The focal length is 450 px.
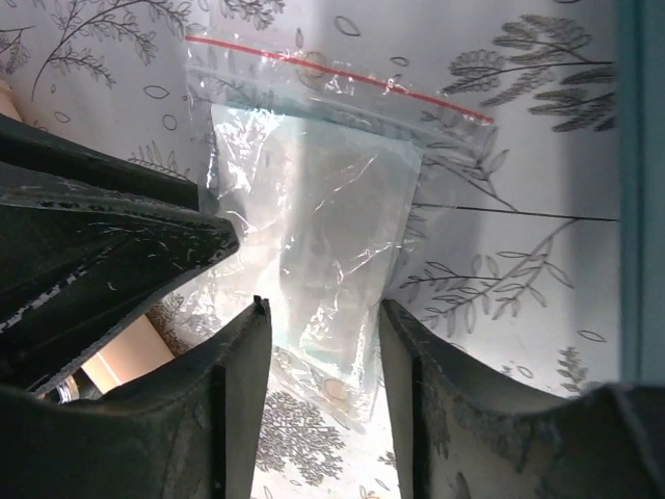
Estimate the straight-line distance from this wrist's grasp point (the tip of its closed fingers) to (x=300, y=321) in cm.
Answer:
2.3

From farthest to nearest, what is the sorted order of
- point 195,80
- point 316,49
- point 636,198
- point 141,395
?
point 195,80 > point 316,49 > point 636,198 > point 141,395

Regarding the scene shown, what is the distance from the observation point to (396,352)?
0.101 metres

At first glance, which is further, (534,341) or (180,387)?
(534,341)

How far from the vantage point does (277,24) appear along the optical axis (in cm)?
13.2

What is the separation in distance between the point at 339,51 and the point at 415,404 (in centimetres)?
9.7

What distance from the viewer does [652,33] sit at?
9.6cm

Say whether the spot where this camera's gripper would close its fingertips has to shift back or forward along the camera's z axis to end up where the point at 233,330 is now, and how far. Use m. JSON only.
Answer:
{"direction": "back", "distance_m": 0.035}

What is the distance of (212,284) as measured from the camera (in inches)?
7.21

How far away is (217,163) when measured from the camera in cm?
15.9

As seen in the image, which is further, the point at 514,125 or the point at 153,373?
the point at 514,125

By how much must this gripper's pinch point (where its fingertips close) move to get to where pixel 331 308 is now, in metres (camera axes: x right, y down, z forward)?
(0.002, 0.001, 0.012)

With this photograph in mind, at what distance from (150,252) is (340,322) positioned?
6.9 cm

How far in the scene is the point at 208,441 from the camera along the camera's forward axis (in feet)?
0.218

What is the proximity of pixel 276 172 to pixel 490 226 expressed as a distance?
0.069 metres

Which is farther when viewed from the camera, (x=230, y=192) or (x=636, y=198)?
(x=230, y=192)

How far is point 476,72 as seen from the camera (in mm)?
115

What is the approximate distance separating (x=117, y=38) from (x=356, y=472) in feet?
0.633

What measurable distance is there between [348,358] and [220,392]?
9.7 cm

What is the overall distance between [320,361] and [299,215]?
0.197ft

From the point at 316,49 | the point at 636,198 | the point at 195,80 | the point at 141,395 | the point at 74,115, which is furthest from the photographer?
the point at 74,115

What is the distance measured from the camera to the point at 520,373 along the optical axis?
0.140 meters

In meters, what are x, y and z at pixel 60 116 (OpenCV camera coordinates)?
(-0.114, -0.055, 0.186)

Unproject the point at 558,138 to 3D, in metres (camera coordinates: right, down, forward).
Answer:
(0.056, -0.028, 0.112)

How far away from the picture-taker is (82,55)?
0.168m

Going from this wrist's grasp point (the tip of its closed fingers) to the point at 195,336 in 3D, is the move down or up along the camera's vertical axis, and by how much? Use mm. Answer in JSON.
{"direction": "down", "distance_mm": 19}

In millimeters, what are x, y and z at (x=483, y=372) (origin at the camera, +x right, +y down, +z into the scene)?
(29, 24, 87)
